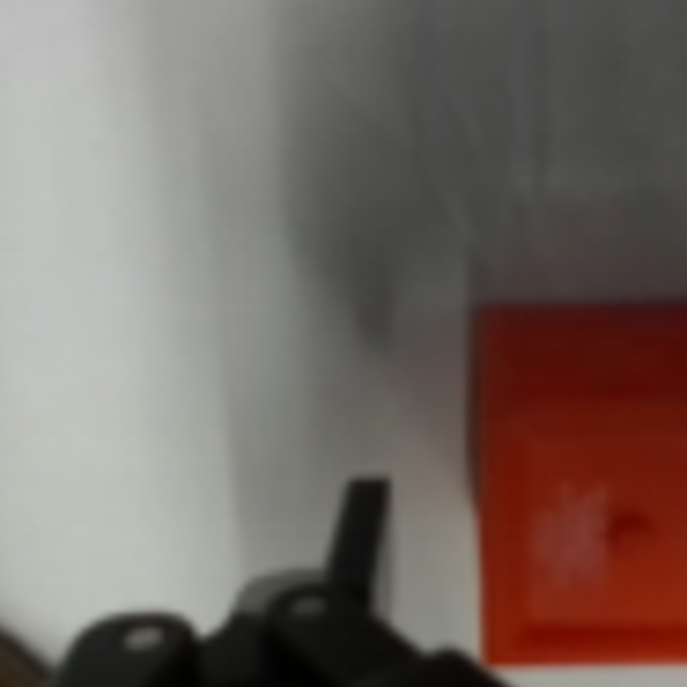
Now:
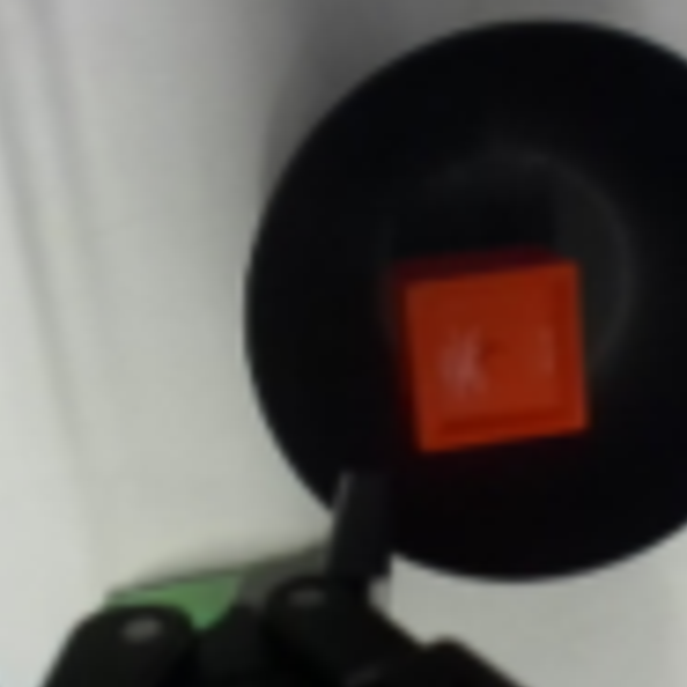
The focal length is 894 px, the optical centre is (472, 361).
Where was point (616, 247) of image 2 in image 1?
out of view
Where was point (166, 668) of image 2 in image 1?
on the gripper
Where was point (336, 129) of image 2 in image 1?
out of view
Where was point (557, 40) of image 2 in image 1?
out of view
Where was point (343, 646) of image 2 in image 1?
on the gripper
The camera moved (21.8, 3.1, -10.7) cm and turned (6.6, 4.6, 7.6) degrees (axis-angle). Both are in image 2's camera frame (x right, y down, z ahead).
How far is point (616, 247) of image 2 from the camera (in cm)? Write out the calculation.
Match in image 1: out of view, so can't triangulate
Depth by eye ~ 32.1 cm
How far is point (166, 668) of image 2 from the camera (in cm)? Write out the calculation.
Match in image 1: it moves with the camera, so can't triangulate
Depth by eye ~ 9.8 cm
